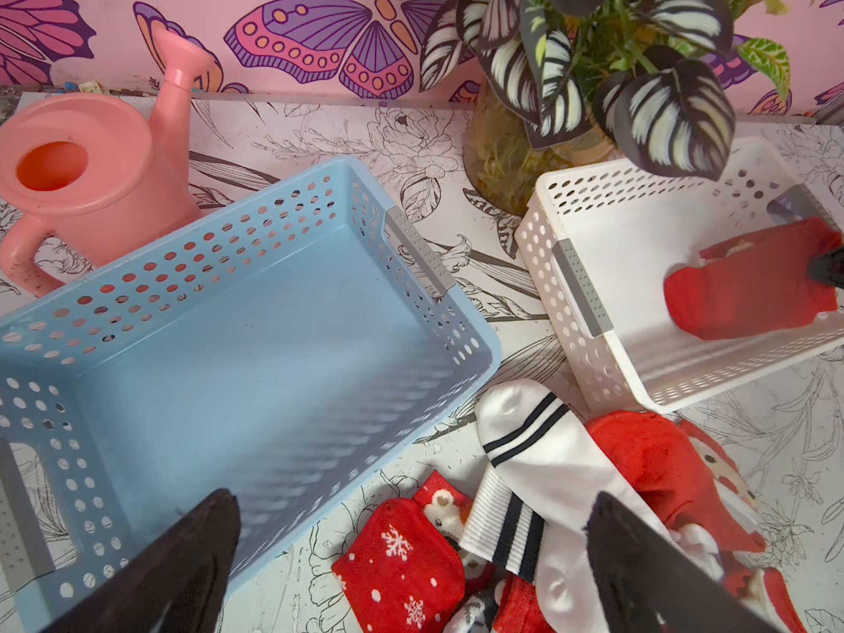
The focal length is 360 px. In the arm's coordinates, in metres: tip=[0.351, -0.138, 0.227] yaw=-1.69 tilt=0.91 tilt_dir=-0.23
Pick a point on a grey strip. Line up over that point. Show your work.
Grey strip: at (579, 284)
Where the gripper would land: (375, 493)
Error right in the picture ≈ 0.155 m
Error up in the picture ≈ 0.144 m
Picture right, in the arm's axes = (cos(yaw), sin(yaw)) = (cos(-1.69), sin(-1.69)) = (-0.119, -0.993)
Picture up, in the arm's axes = (-sin(yaw), cos(yaw)) = (0.993, -0.119)
Move = error right × picture right + error up × picture up = 0.155 × (-0.119, -0.993) + 0.144 × (0.993, -0.119) = (0.125, -0.171) m
Goal = tip + move = (0.351, -0.138) + (0.125, -0.171) = (0.476, -0.309) m
Length of the move = √(0.125² + (-0.171)²) = 0.212 m
Lined up before moving (within 0.02 m)? 0.212 ≥ 0.02, so no
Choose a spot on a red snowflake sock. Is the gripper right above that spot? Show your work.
Red snowflake sock: at (400, 576)
Where the gripper would land: (375, 493)
Error right in the picture ≈ 0.019 m
Error up in the picture ≈ -0.049 m
Picture right, in the arm's axes = (cos(yaw), sin(yaw)) = (cos(-1.69), sin(-1.69)) = (-0.119, -0.993)
Picture up, in the arm's axes = (-sin(yaw), cos(yaw)) = (0.993, -0.119)
Move = error right × picture right + error up × picture up = 0.019 × (-0.119, -0.993) + (-0.049) × (0.993, -0.119) = (-0.051, -0.013) m
Goal = tip + move = (0.351, -0.138) + (-0.051, -0.013) = (0.300, -0.151) m
Length of the move = √((-0.051)² + (-0.013)²) = 0.053 m
Lined up (within 0.02 m)? 0.053 ≥ 0.02, so no
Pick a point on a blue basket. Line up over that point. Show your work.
Blue basket: at (249, 359)
Where the gripper would land: (375, 493)
Error right in the picture ≈ -0.116 m
Error up in the picture ≈ 0.100 m
Picture right, in the arm's axes = (cos(yaw), sin(yaw)) = (cos(-1.69), sin(-1.69)) = (-0.119, -0.993)
Picture up, in the arm's axes = (-sin(yaw), cos(yaw)) = (0.993, -0.119)
Move = error right × picture right + error up × picture up = -0.116 × (-0.119, -0.993) + 0.100 × (0.993, -0.119) = (0.113, 0.103) m
Goal = tip + move = (0.351, -0.138) + (0.113, 0.103) = (0.464, -0.035) m
Length of the move = √(0.113² + 0.103²) = 0.153 m
Lined up before moving (within 0.02 m)? 0.153 ≥ 0.02, so no
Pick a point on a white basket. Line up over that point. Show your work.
White basket: at (615, 225)
Where the gripper would land: (375, 493)
Error right in the picture ≈ 0.270 m
Error up in the picture ≈ 0.267 m
Picture right, in the arm's axes = (cos(yaw), sin(yaw)) = (cos(-1.69), sin(-1.69)) = (-0.119, -0.993)
Picture up, in the arm's axes = (-sin(yaw), cos(yaw)) = (0.993, -0.119)
Move = error right × picture right + error up × picture up = 0.270 × (-0.119, -0.993) + 0.267 × (0.993, -0.119) = (0.233, -0.300) m
Goal = tip + move = (0.351, -0.138) + (0.233, -0.300) = (0.584, -0.438) m
Length of the move = √(0.233² + (-0.300)²) = 0.380 m
Lined up before moving (within 0.02 m)? 0.380 ≥ 0.02, so no
